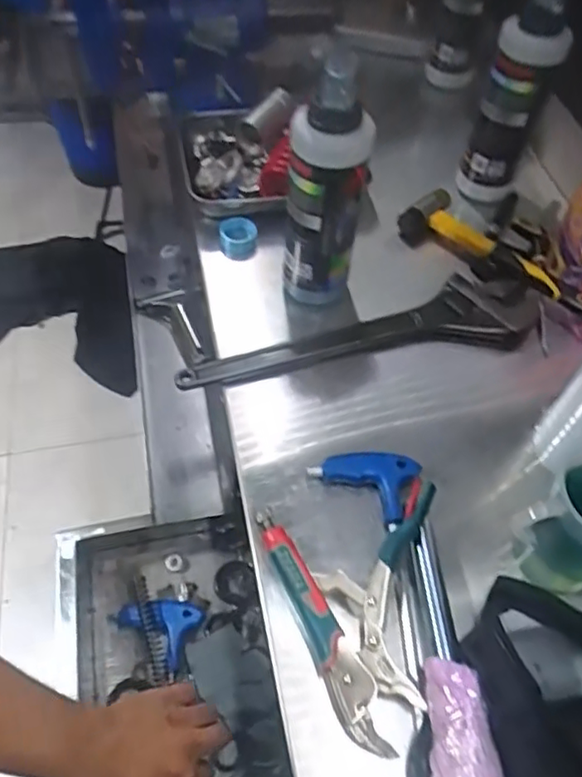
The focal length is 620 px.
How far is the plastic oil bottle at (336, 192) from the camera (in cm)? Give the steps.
Edges: (336, 47), (325, 304)
Actual size ≈ 27.4 cm
Size in the image = √((336 - 325)² + (304 - 47)²) = 257 px
Depth = focal length · actual size / size in the image = 620 · 27.4 / 257 = 66.1 cm
